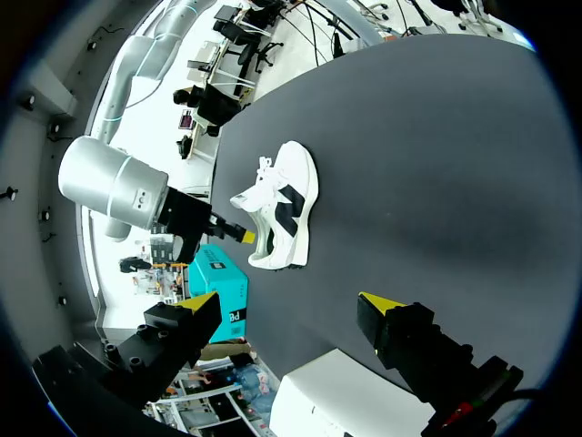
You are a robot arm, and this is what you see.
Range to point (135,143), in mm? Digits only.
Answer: 2150
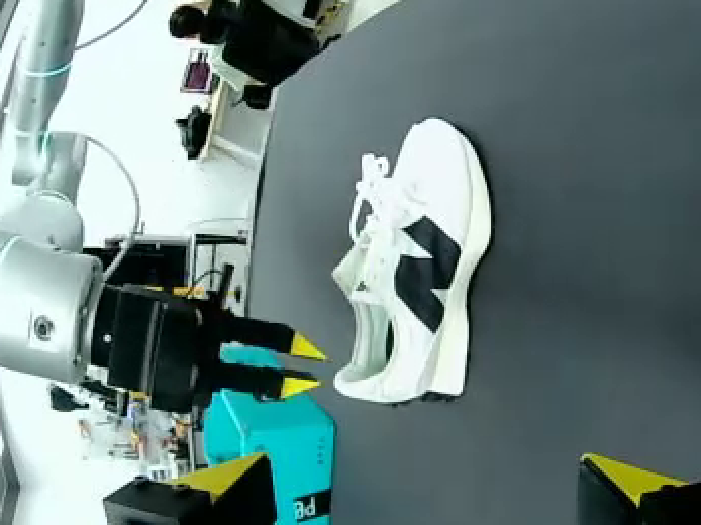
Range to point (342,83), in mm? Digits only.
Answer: 746
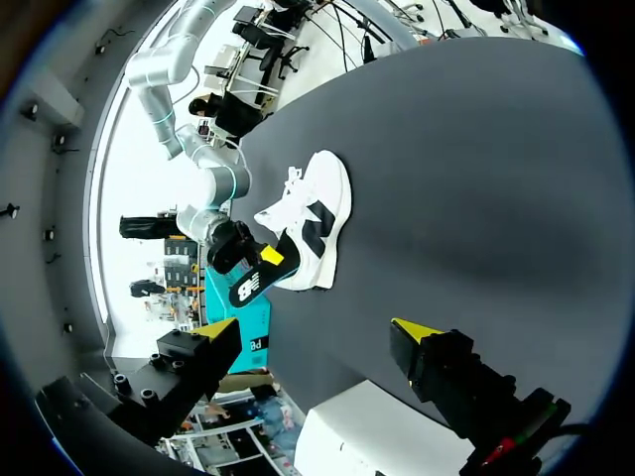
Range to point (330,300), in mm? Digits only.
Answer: 436
